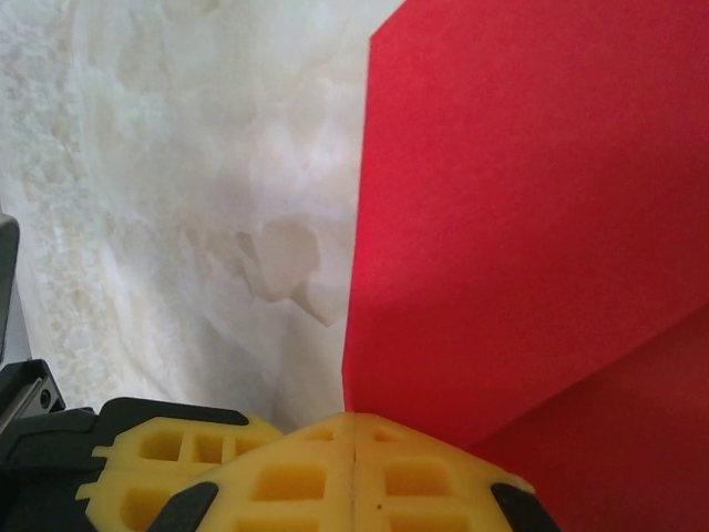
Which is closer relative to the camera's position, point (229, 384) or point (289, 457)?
point (289, 457)

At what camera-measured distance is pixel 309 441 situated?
0.077 metres

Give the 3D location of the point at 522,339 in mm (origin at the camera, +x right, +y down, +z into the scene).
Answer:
(28, 11, 72)

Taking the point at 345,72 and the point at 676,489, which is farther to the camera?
the point at 345,72

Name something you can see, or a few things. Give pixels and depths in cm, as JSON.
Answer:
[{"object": "wide red panel", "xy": [532, 222], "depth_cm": 6.8}]

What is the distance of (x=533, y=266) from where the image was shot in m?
0.069

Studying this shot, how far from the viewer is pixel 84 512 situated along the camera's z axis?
8.9 centimetres

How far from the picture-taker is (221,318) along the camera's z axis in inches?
6.09

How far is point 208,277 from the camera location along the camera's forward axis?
0.156m

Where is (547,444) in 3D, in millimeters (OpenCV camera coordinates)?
(33, 30, 74)

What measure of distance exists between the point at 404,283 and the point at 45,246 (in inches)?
14.24

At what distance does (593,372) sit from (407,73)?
2.34 inches

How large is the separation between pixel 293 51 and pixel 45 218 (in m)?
0.309

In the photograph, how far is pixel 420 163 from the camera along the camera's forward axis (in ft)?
0.258

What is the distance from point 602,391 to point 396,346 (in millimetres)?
37

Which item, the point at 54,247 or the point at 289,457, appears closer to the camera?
the point at 289,457

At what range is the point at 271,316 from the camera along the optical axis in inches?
5.17

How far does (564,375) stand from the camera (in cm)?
7.0
